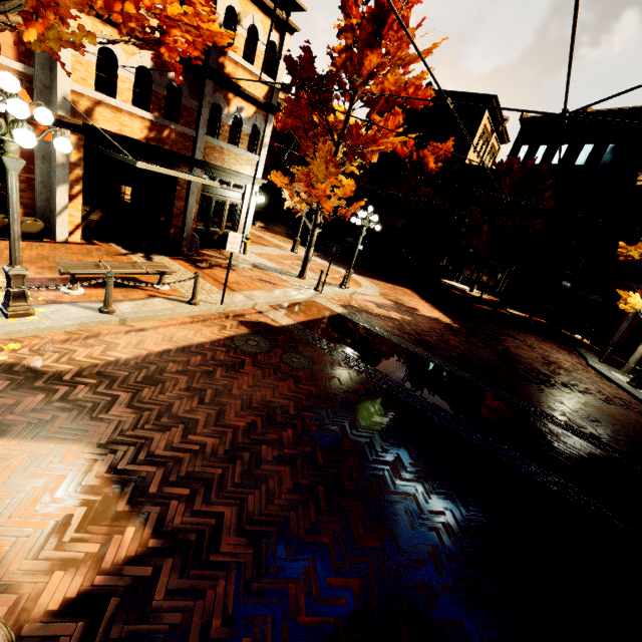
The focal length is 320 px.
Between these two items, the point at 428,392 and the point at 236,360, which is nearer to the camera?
the point at 236,360

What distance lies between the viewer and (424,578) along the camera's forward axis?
367 centimetres

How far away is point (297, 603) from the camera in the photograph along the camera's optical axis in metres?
3.08

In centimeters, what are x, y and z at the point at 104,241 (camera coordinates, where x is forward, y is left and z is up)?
(1083, 729, 269)

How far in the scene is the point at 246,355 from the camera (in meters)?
7.01

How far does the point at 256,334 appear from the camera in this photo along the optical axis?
26.5 ft

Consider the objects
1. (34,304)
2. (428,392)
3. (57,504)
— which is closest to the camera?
(57,504)

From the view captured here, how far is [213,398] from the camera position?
5.41 metres

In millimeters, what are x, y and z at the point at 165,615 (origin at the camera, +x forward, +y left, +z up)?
(2721, 1322, -2495)

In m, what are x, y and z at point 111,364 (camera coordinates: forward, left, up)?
(5.44, 3.55, -0.74)

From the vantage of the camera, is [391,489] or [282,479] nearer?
[282,479]

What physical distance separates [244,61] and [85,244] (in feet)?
27.7

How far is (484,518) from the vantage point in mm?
4754

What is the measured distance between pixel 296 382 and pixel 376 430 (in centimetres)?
184

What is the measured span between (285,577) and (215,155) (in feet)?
43.5

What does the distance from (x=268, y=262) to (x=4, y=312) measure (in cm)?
1033

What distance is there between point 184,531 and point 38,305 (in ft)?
17.9

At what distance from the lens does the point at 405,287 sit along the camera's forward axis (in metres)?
20.6

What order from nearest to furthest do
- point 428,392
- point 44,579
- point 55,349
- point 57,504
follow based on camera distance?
point 44,579 < point 57,504 < point 55,349 < point 428,392

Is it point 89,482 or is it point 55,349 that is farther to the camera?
point 55,349

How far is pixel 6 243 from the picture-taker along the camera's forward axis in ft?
27.6

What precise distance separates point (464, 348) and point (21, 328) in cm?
1252

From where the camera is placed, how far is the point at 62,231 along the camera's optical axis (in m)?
9.59
